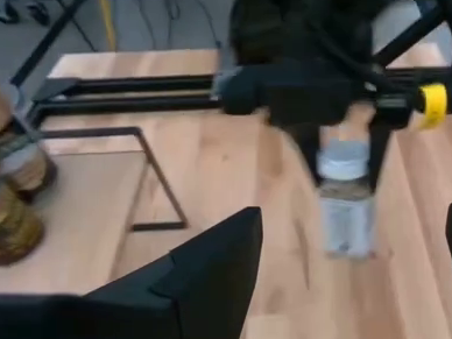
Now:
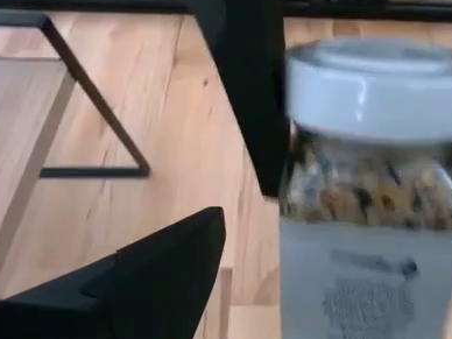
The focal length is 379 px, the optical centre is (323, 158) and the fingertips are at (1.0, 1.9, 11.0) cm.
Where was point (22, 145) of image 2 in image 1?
[123, 209]
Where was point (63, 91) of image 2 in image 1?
[143, 171]
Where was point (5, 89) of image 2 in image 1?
[109, 172]
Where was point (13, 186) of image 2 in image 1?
[118, 237]
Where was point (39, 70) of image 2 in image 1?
[131, 158]
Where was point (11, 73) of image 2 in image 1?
[113, 161]
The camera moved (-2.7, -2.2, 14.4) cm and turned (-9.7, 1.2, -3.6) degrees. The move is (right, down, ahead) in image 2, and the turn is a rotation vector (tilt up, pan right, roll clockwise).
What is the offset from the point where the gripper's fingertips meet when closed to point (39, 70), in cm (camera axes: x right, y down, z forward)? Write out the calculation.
In image 1: (131, 158)
Lens distortion: small
With the camera's turn undone = (131, 158) rotated by (9.7, -1.2, 3.6) degrees = (120, 80)
Disparity in x = 120 - 39 = 81 px
Pixels from centre = 120 - 323 = -203 px
Depth = (focal length * move right - pixels from centre * move ahead) / disparity = (379 * (-2.7) - (-203) * 14.4) / 81 = (-1023.3 - (-2923.2)) / 81 = 1899.9 / 81 = 23.5 cm
Right of the camera ≈ -17.9 cm
Down from the camera ≈ -5.6 cm
Offset = (right, down, depth) - fingertips = (-17.9, -5.6, 23.5) - (1.0, 1.9, 11.0) = (-18.9, -7.5, 12.5) cm
Between the fingers? no
